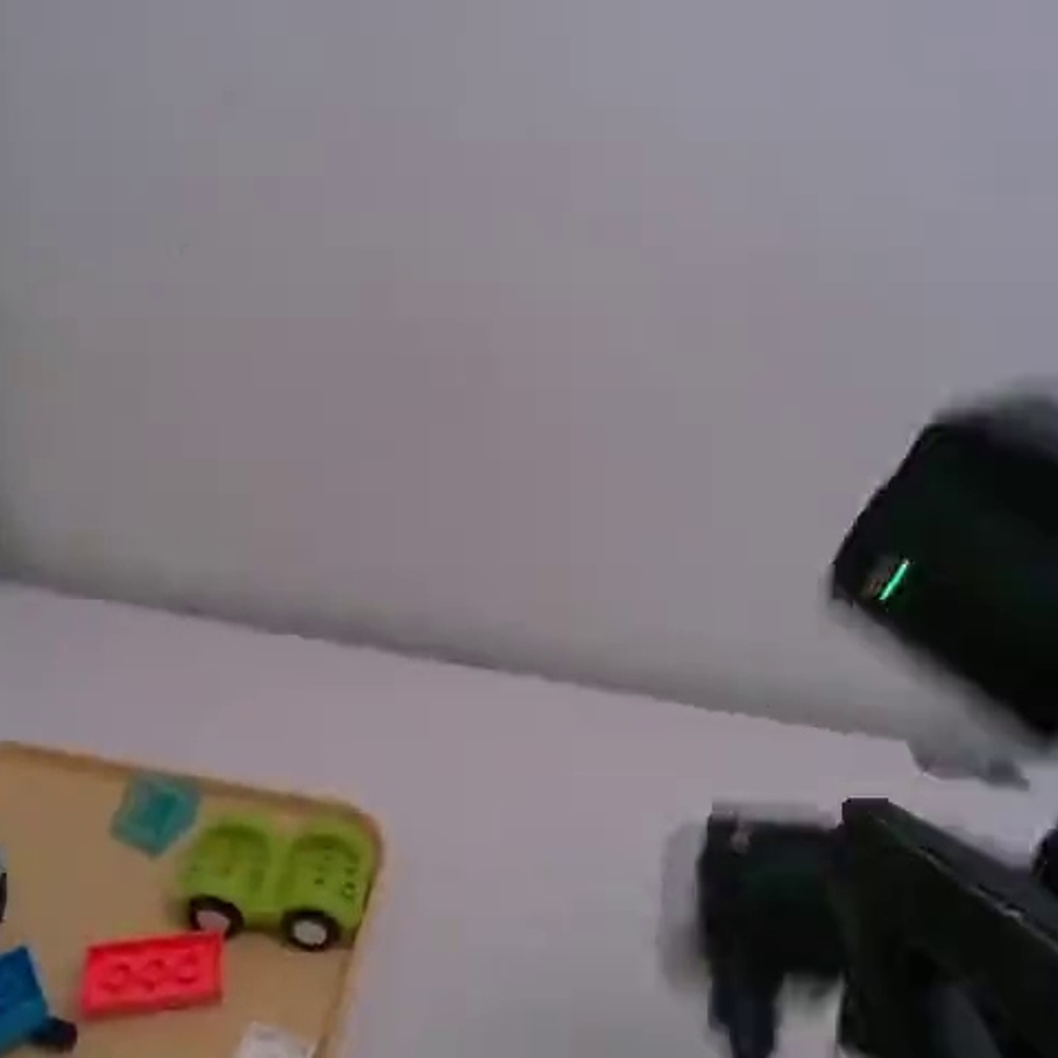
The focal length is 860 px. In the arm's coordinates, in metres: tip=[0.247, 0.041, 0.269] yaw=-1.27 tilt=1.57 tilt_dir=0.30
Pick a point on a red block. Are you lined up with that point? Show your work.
Red block: at (153, 975)
Going straight down, the gripper lands: below the image
Offset right in the image ~ -0.109 m
Offset up in the image ~ 0.198 m
Image right, in the arm's axes = (cos(yaw), sin(yaw)) = (cos(-1.27), sin(-1.27)) = (0.296, -0.955)
Image up, in the arm's axes = (-sin(yaw), cos(yaw)) = (0.955, 0.296)
Move = offset right * image right + offset up * image up = -0.109 * (0.296, -0.955) + 0.198 * (0.955, 0.296) = (0.157, 0.163) m
Goal = tip + move = (0.247, 0.041) + (0.157, 0.163) = (0.404, 0.204) m
Distance to move = sqrt(0.157**2 + 0.163**2) = 0.226 m
Lined up (within 0.02 m)? 0.226 >= 0.02, so no
